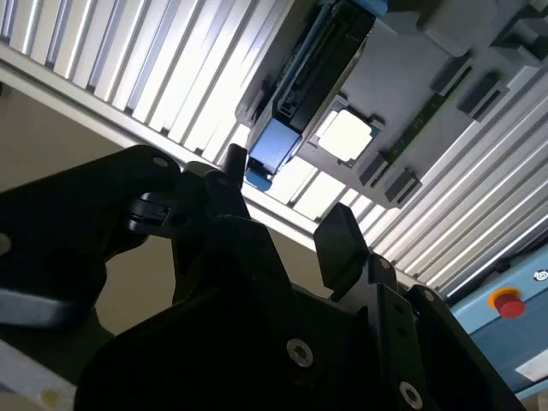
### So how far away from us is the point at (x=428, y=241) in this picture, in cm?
41.4 centimetres.

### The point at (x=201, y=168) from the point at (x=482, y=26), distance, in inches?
6.4 inches.

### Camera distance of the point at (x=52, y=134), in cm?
119.7 centimetres.

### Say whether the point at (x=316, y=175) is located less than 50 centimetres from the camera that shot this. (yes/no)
Yes.

